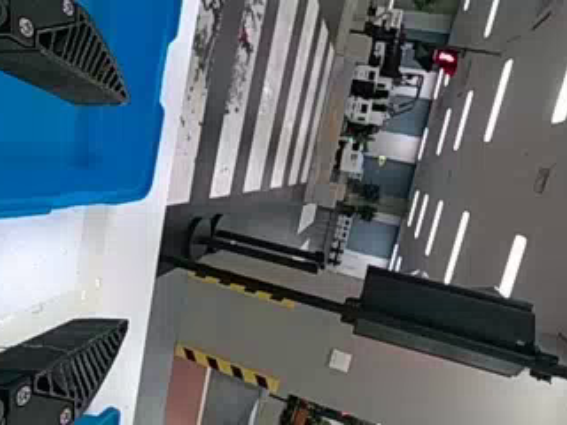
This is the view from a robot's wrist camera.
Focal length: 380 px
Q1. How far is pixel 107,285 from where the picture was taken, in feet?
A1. 1.9 ft

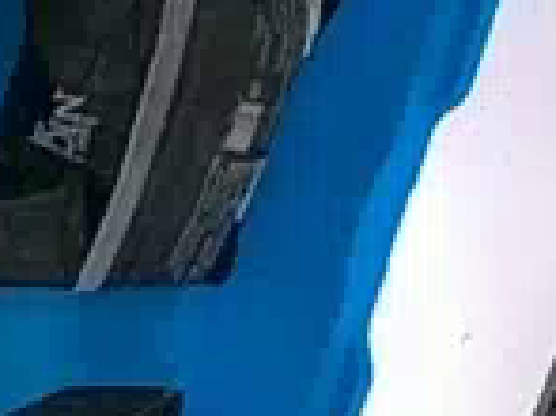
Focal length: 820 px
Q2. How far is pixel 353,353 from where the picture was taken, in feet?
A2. 0.8 ft

